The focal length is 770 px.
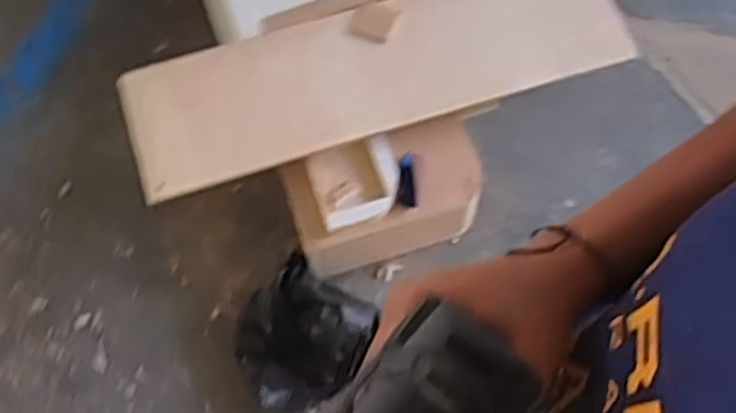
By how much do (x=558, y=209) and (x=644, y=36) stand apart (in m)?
0.458

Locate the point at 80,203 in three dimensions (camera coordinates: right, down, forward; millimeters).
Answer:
(-584, -6, 1585)

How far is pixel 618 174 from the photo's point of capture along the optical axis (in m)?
1.621

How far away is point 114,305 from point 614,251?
1.264 metres

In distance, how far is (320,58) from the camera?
4.810 ft

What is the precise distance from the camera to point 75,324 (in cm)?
148.6

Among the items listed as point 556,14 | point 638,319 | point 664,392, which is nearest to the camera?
point 664,392

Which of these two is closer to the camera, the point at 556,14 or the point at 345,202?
the point at 345,202

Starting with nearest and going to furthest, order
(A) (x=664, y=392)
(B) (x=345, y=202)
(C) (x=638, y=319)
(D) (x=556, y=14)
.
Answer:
1. (A) (x=664, y=392)
2. (C) (x=638, y=319)
3. (B) (x=345, y=202)
4. (D) (x=556, y=14)

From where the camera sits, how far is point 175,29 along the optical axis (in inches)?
75.42

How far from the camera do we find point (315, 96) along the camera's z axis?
1.485 metres

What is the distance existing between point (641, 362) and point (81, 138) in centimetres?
150.4

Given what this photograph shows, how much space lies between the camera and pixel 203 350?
1453mm

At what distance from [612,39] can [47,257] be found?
46.92 inches

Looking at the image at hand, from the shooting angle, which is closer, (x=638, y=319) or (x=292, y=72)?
(x=638, y=319)

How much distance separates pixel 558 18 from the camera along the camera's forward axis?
1521 mm

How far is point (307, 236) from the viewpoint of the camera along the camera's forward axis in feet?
4.495

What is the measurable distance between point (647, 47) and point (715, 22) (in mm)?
323

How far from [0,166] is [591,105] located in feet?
3.951

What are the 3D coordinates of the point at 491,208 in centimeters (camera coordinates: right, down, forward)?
(25.0, 0.4, 155.2)

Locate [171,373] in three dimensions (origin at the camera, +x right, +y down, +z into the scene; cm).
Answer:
(-36.4, 31.0, 143.3)

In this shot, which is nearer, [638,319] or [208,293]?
[638,319]

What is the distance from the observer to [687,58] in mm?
1694
